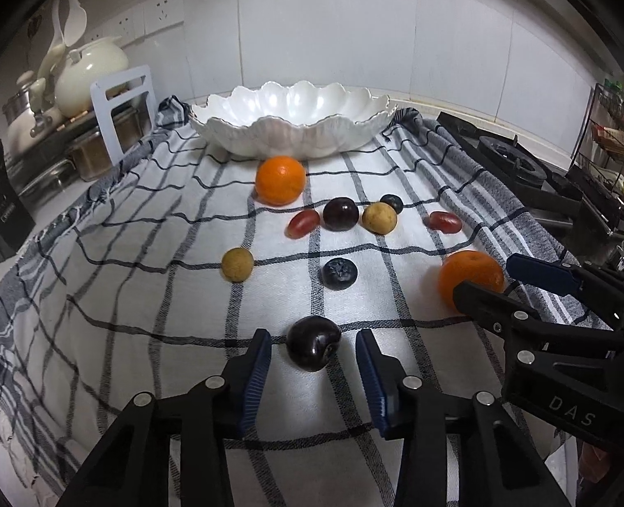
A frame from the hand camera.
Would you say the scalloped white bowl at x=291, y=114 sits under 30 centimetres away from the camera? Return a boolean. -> false
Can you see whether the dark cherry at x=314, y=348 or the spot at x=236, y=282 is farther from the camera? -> the spot at x=236, y=282
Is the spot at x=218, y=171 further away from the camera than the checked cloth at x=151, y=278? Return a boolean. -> true
